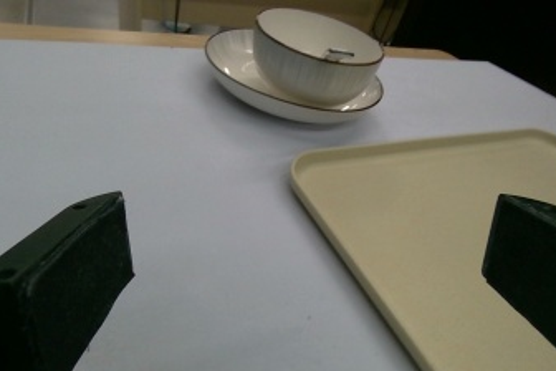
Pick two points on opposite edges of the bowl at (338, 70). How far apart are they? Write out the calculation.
True size ≈ 10.3 cm
Opposite edges: (253, 37), (372, 77)
Size in pixels = √((372 − 253)² + (77 − 37)²) = 126 px
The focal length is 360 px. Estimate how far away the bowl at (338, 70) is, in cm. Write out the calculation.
Distance from the camera = focal length × true size / size in pixels = 360 × 10.3 / 126 = 29.4 cm
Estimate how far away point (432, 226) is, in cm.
25.9
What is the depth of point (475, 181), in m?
0.321
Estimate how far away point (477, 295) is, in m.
0.220
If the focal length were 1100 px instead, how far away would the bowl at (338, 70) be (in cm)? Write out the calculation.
Distance from the camera = focal length × true size / size in pixels = 1100 × 10.3 / 126 = 89.9 cm
